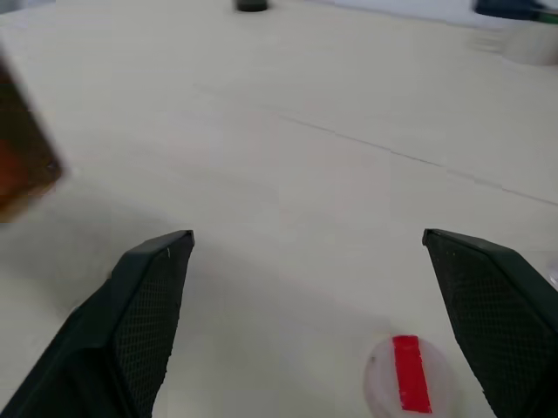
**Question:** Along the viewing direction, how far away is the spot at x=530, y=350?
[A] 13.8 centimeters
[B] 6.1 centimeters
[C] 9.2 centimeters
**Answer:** B

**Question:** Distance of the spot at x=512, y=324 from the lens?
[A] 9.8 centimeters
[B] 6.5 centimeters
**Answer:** B

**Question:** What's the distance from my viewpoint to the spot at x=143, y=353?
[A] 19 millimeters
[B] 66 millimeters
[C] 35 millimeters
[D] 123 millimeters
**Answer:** B

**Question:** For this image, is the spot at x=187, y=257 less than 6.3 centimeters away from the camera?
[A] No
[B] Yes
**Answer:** A

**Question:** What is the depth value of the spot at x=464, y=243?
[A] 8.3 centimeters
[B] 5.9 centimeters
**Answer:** A

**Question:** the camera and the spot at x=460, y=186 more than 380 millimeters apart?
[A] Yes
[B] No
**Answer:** B

